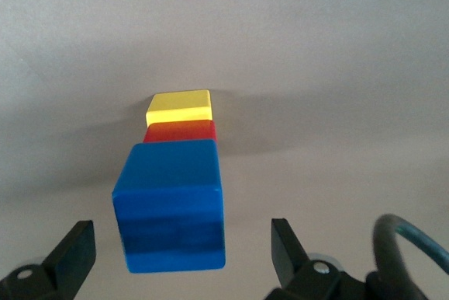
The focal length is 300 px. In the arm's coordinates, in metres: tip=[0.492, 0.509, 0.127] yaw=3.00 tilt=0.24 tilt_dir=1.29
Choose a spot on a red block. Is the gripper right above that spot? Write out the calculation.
Red block: pixel (180, 132)
Going straight down, the gripper lands at: (182, 224)
Gap right in the picture ~ -0.006 m
Gap up in the picture ~ 0.028 m
Picture right, in the arm's axes = (cos(yaw), sin(yaw)) = (cos(3.00), sin(3.00)) = (-0.990, 0.141)
Picture up, in the arm's axes = (-sin(yaw), cos(yaw)) = (-0.141, -0.990)
Move = gap right * picture right + gap up * picture up = -0.006 * (-0.990, 0.141) + 0.028 * (-0.141, -0.990) = (0.002, -0.029) m
New position = tip + move = (0.492, 0.509) + (0.002, -0.029) = (0.494, 0.480) m
Distance to move = sqrt(0.002**2 + (-0.029)**2) = 0.029 m
Lined up (within 0.02 m)? 0.029 >= 0.02, so no
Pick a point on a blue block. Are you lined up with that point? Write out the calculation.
Blue block: pixel (171, 207)
Going straight down, the gripper lands at: (182, 224)
Gap right in the picture ~ -0.003 m
Gap up in the picture ~ 0.026 m
Picture right, in the arm's axes = (cos(yaw), sin(yaw)) = (cos(3.00), sin(3.00)) = (-0.990, 0.141)
Picture up, in the arm's axes = (-sin(yaw), cos(yaw)) = (-0.141, -0.990)
Move = gap right * picture right + gap up * picture up = -0.003 * (-0.990, 0.141) + 0.026 * (-0.141, -0.990) = (-0.001, -0.026) m
New position = tip + move = (0.492, 0.509) + (-0.001, -0.026) = (0.491, 0.483) m
Distance to move = sqrt((-0.001)**2 + (-0.026)**2) = 0.026 m
Lined up (within 0.02 m)? 0.026 >= 0.02, so no
